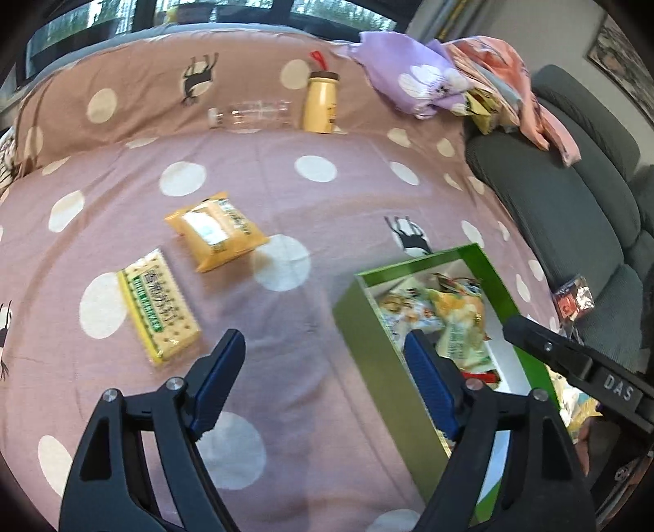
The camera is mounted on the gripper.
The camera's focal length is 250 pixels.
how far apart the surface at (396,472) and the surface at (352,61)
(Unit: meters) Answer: 0.698 m
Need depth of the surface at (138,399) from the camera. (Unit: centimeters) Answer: 5.8 cm
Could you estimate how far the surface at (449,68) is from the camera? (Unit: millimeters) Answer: 437 mm
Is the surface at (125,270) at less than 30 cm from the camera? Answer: Yes
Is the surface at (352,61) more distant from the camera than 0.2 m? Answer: Yes
